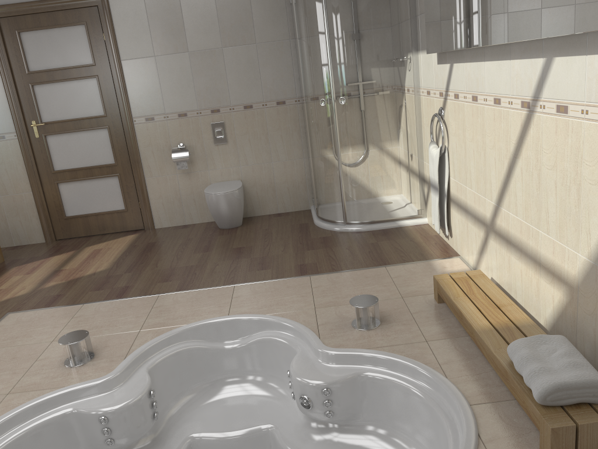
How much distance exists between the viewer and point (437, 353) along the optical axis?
2.35m

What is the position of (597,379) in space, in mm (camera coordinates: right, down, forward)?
(960, 499, 1665)

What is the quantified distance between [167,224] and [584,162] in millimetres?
3925

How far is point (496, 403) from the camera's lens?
77.5 inches

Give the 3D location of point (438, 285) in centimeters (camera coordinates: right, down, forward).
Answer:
(74, 32, 275)

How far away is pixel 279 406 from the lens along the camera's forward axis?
2752 millimetres

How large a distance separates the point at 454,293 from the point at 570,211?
768mm

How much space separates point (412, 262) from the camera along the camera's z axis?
3.41 m

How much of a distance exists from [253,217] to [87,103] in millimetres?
1828

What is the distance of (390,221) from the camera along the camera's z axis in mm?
4197

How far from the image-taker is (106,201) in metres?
4.98

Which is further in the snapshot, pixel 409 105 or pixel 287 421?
pixel 409 105

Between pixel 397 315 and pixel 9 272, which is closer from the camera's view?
pixel 397 315

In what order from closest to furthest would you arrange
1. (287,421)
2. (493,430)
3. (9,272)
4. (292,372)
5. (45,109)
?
(493,430)
(292,372)
(287,421)
(9,272)
(45,109)

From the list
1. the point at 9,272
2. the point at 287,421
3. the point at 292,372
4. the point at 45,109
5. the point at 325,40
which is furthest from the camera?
the point at 45,109

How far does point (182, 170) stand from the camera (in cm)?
489

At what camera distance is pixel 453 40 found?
111 inches

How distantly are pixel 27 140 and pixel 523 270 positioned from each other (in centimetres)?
434

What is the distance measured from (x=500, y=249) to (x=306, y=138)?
250cm

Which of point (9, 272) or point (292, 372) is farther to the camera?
point (9, 272)

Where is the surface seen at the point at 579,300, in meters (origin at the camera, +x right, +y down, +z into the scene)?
(1.09, 0.30, 2.01)

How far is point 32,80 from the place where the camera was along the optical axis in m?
4.63

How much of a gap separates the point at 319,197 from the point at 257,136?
0.91 metres
